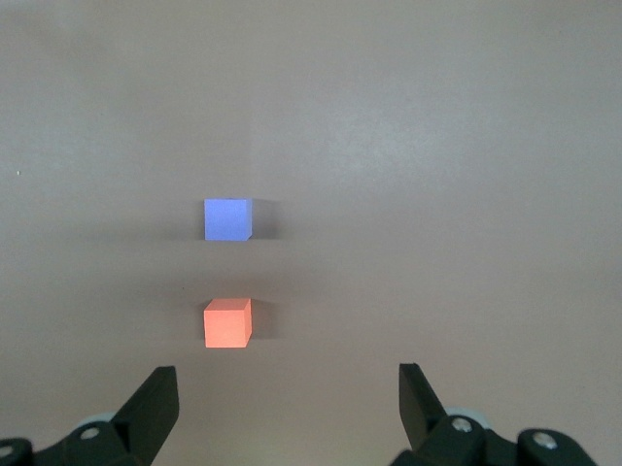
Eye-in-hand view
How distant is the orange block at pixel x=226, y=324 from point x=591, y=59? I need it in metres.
0.69

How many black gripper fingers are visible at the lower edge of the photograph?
Two gripper fingers.

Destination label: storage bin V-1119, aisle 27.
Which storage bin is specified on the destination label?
The destination label specifies storage bin V-1119.

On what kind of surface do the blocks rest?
On a plain grey surface.

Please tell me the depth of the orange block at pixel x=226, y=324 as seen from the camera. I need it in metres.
0.57

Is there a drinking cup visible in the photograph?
No, there is no drinking cup visible in the photograph.

